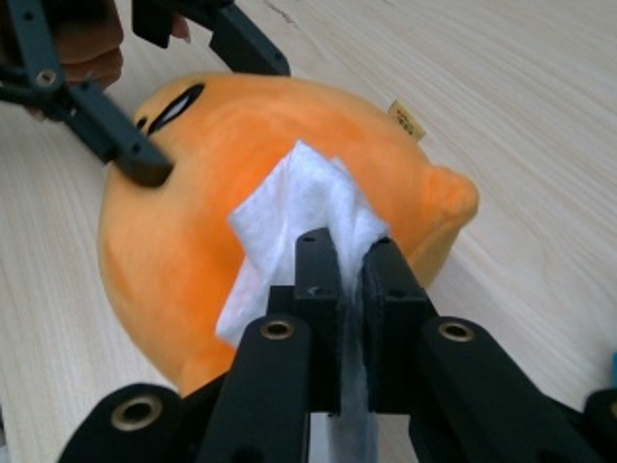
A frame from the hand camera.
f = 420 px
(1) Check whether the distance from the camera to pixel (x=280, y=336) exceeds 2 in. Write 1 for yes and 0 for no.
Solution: 1
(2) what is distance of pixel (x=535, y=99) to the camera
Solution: 10.8 in
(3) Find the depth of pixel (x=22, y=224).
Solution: 9.4 in
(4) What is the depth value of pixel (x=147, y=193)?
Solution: 5.6 in
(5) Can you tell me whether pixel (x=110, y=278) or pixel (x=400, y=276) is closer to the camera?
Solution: Pixel (x=400, y=276)
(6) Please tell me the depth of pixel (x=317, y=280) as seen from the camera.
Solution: 3.0 in
